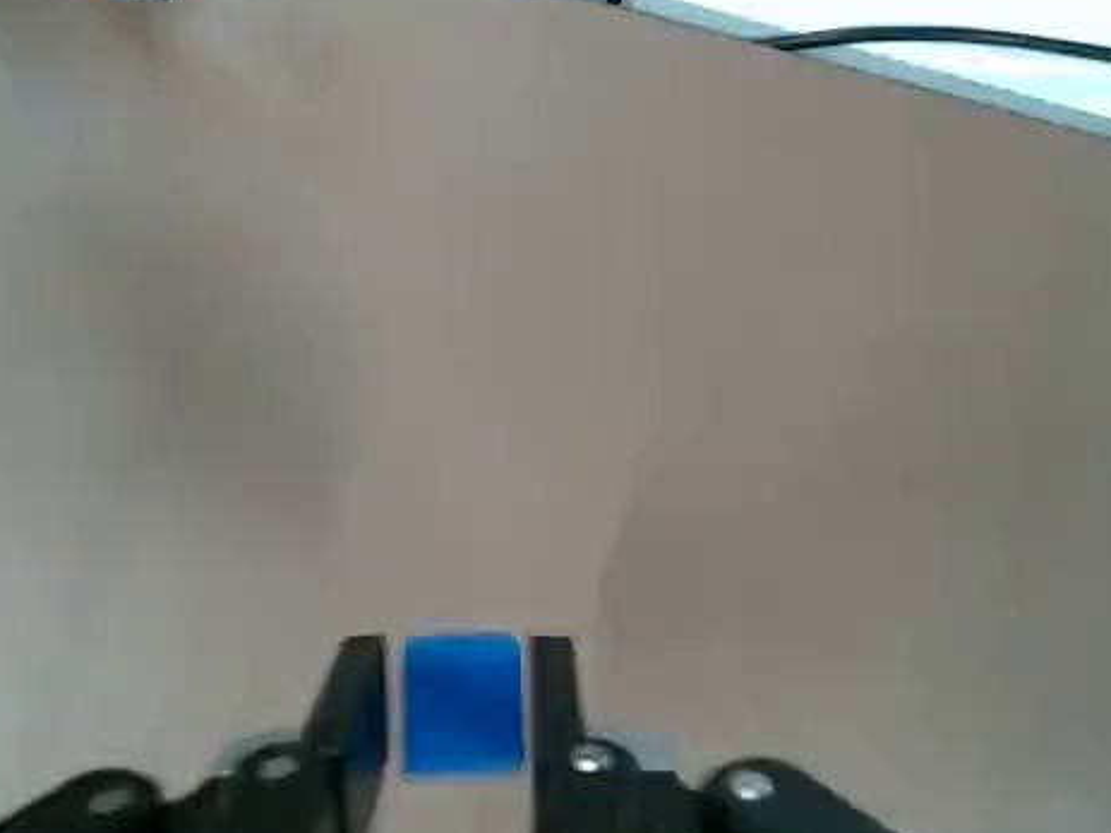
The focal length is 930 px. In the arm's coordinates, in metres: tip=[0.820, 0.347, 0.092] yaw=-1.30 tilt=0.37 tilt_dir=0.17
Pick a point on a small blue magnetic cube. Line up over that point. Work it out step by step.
Small blue magnetic cube: at (459, 699)
Spot straight below the gripper: (463, 677)
Gap right in the image ≈ -0.001 m
Gap up in the image ≈ -0.003 m
Image right, in the arm's axes = (cos(yaw), sin(yaw)) = (cos(-1.30), sin(-1.30)) = (0.267, -0.964)
Image up, in the arm's axes = (-sin(yaw), cos(yaw)) = (0.964, 0.267)
Move = gap right * image right + gap up * image up = -0.001 * (0.267, -0.964) + (-0.003) * (0.964, 0.267) = (-0.003, 0.000) m
Target = tip + move = (0.820, 0.347) + (-0.003, 0.000) = (0.817, 0.347) m
Distance to move = sqrt((-0.003)^2 + 0.000^2) = 0.003 m
Lined up before the move (within 0.02 m)? 0.003 < 0.02, so yes
